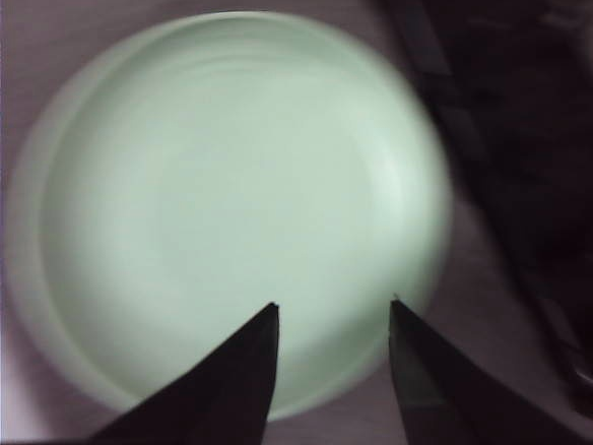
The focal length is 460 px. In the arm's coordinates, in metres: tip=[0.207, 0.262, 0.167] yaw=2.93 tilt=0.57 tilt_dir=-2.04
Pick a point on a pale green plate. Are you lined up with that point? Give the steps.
Pale green plate: at (236, 163)
Going straight down, the gripper lands at: (292, 302)
Offset right in the image ≈ -0.035 m
Offset up in the image ≈ 0.077 m
Image right, in the arm's axes = (cos(yaw), sin(yaw)) = (cos(2.93), sin(2.93)) = (-0.978, 0.210)
Image up, in the arm's axes = (-sin(yaw), cos(yaw)) = (-0.210, -0.978)
Move = offset right × image right + offset up × image up = -0.035 × (-0.978, 0.210) + 0.077 × (-0.210, -0.978) = (0.018, -0.083) m
Goal = tip + move = (0.207, 0.262) + (0.018, -0.083) = (0.225, 0.179) m
Length of the move = √(0.018² + (-0.083)²) = 0.085 m
Lined up (within 0.02 m)? 0.085 ≥ 0.02, so no
